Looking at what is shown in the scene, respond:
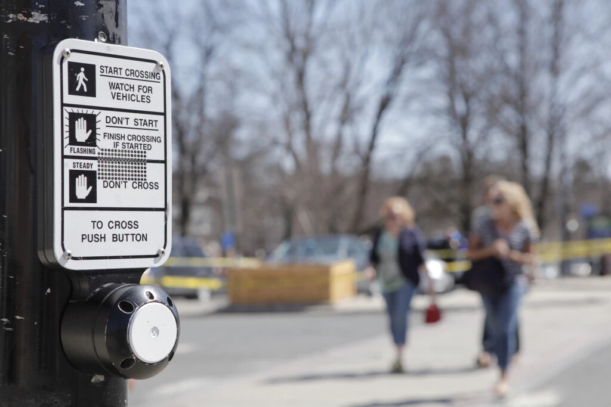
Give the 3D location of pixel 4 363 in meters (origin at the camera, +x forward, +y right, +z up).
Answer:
(1.39, -0.49, -0.26)

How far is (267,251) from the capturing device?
43906 millimetres

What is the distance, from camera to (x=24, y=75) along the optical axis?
4.56ft

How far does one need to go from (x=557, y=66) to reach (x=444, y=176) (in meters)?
6.56

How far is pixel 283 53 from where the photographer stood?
24625 mm

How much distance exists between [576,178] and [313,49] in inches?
531

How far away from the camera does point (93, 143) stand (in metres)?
1.39

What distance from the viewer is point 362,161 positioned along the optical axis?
96.1 ft

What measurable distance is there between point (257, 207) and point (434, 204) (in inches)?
350

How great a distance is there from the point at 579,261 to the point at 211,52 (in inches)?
616

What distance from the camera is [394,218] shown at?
8.41m

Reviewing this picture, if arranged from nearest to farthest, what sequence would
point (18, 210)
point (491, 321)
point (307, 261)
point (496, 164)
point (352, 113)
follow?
point (18, 210) → point (491, 321) → point (307, 261) → point (352, 113) → point (496, 164)

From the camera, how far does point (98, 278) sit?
1.42 m

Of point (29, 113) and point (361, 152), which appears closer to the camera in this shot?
point (29, 113)

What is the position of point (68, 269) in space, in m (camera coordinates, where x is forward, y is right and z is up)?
(1.38, -0.39, -0.11)

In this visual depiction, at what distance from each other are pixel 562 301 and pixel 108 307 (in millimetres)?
15657

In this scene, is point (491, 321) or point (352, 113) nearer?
point (491, 321)

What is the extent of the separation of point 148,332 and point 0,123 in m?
0.42

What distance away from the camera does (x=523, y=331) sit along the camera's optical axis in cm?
1140

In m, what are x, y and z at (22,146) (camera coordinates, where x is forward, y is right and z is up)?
(1.37, -0.46, 0.09)

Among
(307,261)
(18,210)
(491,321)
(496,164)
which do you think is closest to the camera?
(18,210)

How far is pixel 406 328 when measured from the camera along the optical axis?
834cm

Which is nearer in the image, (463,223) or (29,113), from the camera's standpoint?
(29,113)
